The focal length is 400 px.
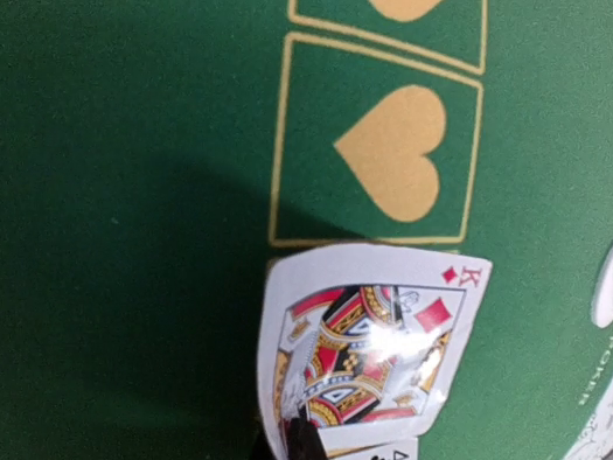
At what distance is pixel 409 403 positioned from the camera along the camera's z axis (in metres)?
0.107

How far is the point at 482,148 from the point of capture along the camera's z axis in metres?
0.098

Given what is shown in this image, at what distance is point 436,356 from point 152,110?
9.6 centimetres

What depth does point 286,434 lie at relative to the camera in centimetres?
8.3

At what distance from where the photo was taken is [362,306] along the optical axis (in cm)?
8.9

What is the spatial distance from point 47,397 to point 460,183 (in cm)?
11.0

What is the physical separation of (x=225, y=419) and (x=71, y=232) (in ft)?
0.180

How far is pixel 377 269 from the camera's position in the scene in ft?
0.292

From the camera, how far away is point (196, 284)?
0.246 feet

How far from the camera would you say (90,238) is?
2.53 inches

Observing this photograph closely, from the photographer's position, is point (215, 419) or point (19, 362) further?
point (215, 419)

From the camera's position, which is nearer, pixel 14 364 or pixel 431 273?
pixel 14 364

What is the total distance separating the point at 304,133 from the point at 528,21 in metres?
0.083

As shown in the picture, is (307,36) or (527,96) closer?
(307,36)

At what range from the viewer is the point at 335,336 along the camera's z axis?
0.088m

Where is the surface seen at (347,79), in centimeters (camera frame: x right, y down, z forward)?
(0.9, -3.1, 7.8)

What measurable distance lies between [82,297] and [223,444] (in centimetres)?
5.0

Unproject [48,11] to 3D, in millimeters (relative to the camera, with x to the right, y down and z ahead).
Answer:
(-44, -38, 51)

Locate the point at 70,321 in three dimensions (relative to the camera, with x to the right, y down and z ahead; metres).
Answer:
(-0.045, 0.018, 0.066)

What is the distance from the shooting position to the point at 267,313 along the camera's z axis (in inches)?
3.07

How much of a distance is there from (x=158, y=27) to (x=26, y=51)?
0.024m
